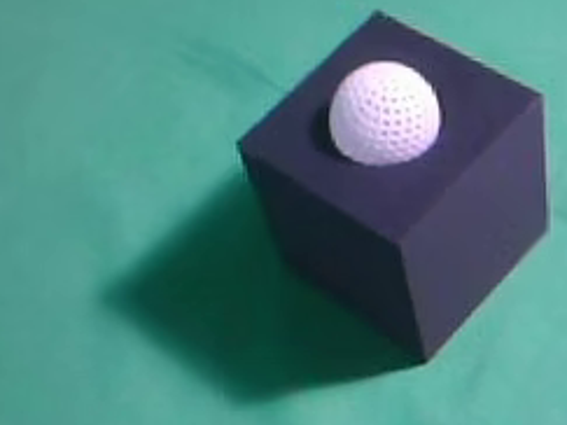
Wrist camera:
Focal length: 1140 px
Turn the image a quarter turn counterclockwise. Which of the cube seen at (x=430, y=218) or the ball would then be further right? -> The cube
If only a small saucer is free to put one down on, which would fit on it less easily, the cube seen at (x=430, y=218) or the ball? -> The cube
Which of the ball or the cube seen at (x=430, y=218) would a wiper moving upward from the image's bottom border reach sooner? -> The cube
